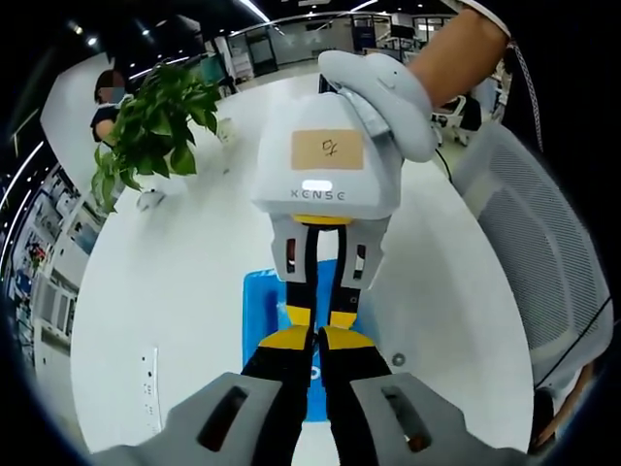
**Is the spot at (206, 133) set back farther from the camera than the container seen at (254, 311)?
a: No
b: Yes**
b

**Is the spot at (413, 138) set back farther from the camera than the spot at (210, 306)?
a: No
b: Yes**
a

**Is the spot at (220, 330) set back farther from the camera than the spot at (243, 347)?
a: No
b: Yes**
b

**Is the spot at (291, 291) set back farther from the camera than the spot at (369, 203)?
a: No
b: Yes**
b

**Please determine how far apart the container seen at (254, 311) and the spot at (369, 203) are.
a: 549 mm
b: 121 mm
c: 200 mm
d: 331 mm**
c

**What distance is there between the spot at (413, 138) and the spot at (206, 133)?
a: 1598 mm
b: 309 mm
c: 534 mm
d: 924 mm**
d

